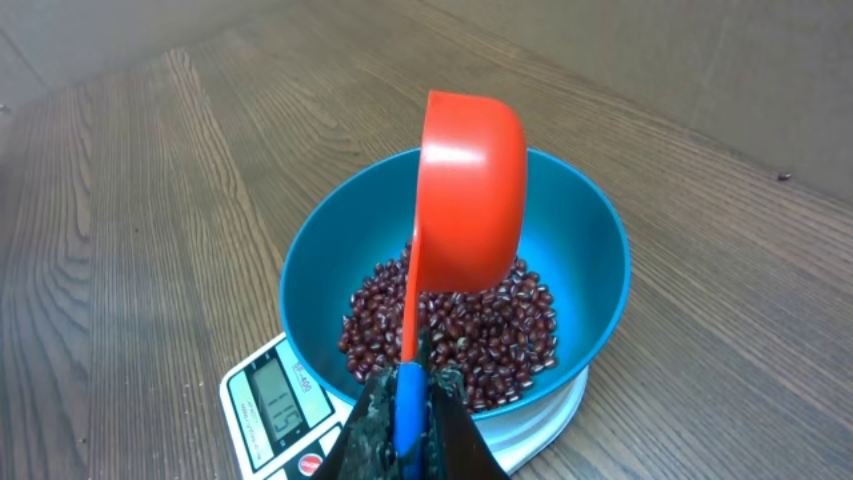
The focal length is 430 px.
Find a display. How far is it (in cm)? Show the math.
Location: (276, 402)
Opposite edges: (259, 407), (291, 393)
Size in pixels = sqrt((291 - 259)**2 + (407 - 393)**2) = 35 px
True size ~ 2.3 cm
Depth = focal length * true size / size in pixels = 430 * 2.3 / 35 = 28.3 cm
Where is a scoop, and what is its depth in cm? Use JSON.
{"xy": [472, 168], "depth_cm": 11.0}
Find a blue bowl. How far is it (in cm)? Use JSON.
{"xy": [353, 234], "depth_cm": 27.1}
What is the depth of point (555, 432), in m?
0.228
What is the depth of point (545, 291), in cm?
25.5
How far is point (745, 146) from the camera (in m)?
0.357
